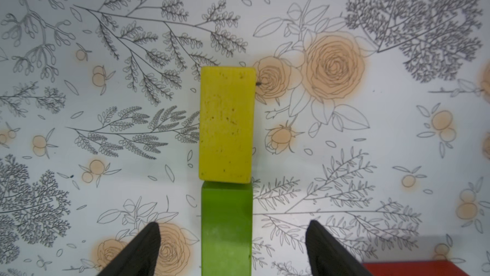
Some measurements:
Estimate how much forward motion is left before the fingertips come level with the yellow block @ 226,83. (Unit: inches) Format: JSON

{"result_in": 1.4}

